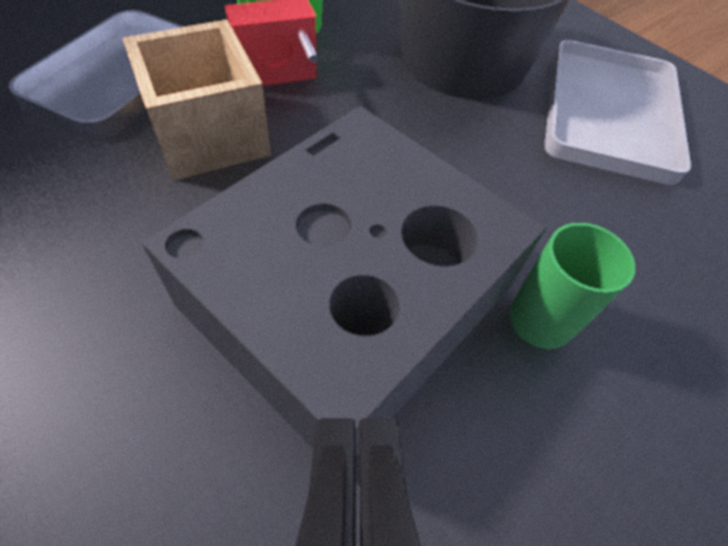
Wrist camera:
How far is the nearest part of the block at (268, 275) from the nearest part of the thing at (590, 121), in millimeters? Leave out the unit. 151
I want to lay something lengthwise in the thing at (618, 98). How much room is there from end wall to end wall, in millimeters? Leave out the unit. 172
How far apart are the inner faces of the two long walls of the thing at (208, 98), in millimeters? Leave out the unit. 66
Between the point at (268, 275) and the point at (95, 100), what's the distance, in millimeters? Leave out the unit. 302
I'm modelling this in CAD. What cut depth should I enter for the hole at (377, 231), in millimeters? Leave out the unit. 5
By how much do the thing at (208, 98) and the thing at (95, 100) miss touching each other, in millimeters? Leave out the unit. 5
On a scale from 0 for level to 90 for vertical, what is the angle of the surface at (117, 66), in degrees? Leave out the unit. 0
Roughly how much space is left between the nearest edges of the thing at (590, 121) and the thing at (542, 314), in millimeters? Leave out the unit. 152
